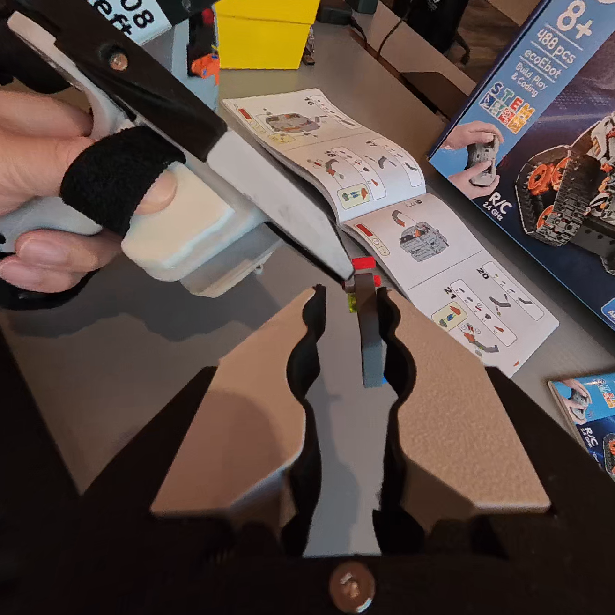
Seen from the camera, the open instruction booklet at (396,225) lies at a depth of 32.7 centimetres.
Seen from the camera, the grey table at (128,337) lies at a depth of 23.0 centimetres.
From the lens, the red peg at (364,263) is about 15.1 centimetres away.
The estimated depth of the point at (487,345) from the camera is 28.3 centimetres.
